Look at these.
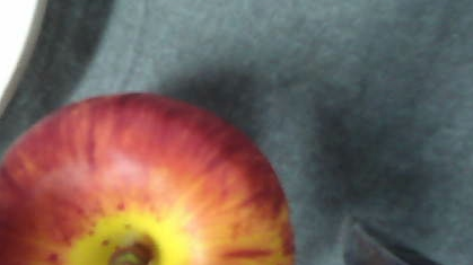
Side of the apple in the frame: left.
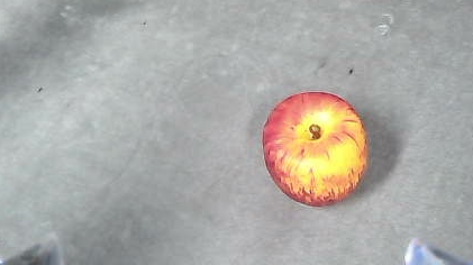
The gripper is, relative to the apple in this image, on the left.
